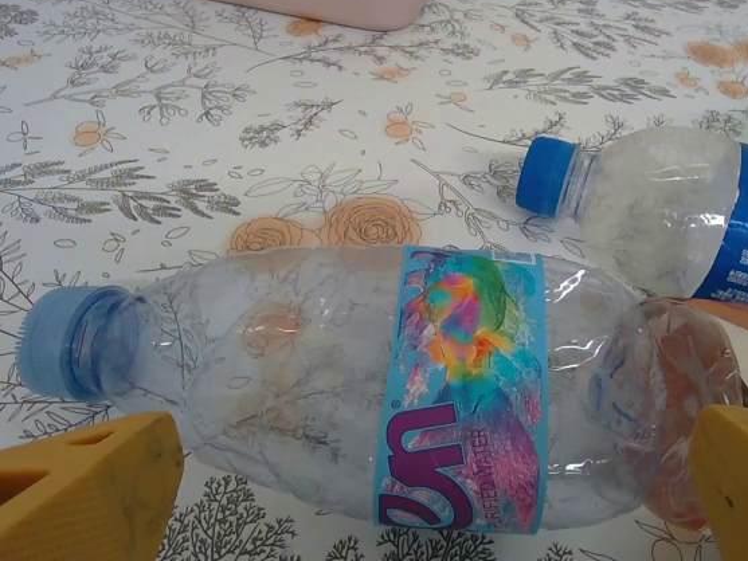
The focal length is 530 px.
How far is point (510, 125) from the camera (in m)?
0.266
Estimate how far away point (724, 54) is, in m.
0.332
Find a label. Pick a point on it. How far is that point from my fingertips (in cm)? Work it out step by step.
Where the fingertips would meet: at (434, 435), depth ≈ 9.3 cm
Label: at (463, 434), depth ≈ 11.6 cm
Ahead = object depth − fingertip depth = 11.6 − 9.3 = 2.3 cm
Right of the fingertips ≈ 0.7 cm
Down from the fingertips ≈ 0.8 cm
Total distance = √(ahead² + right² + down²) = √(2.3² + 0.7² + 0.8²) = 2.5 cm
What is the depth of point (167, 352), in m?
0.170
